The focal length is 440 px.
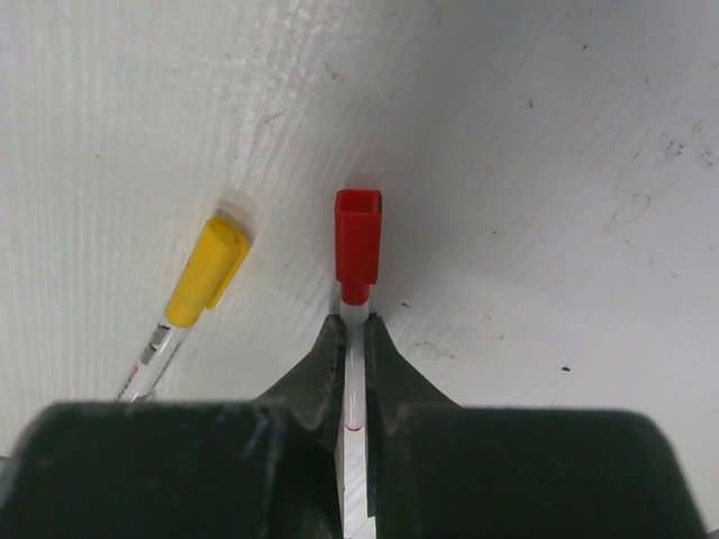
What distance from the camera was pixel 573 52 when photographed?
0.097 m

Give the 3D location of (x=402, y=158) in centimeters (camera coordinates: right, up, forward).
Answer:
(1.1, 3.0, 11.5)

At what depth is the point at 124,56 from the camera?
103 mm

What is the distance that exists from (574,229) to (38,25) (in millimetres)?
145

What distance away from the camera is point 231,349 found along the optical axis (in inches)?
6.41

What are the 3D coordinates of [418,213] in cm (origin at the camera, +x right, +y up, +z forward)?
(1.6, 1.7, 12.4)

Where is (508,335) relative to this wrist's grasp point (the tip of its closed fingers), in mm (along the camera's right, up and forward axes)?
(52, -4, 2)

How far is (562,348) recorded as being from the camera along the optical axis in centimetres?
15.4

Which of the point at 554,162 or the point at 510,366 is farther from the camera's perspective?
the point at 510,366

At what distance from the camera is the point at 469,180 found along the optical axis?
11.7 centimetres

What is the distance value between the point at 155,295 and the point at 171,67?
7.6 cm

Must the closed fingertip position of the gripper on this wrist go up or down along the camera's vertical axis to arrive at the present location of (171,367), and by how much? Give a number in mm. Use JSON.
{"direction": "down", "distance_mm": 20}

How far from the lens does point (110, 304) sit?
15.2cm

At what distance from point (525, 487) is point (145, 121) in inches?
4.68

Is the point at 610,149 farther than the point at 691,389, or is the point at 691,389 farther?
the point at 691,389

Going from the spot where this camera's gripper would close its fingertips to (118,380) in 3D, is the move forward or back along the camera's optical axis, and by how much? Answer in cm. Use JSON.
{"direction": "forward", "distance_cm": 2.9}

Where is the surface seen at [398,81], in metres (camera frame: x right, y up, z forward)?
(0.009, 0.045, 0.103)

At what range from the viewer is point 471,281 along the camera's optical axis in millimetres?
138

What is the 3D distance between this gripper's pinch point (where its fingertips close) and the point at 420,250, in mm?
36

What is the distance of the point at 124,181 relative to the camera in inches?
4.84

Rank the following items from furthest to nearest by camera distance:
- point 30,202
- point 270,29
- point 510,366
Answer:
point 510,366 > point 30,202 > point 270,29

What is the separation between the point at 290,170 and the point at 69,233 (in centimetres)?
7.5

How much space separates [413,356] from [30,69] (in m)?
0.139

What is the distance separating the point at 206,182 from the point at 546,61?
0.300 ft

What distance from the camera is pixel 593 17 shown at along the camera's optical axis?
0.093m

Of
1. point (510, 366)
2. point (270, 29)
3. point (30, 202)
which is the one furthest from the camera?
point (510, 366)

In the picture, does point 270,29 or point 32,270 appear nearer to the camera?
point 270,29
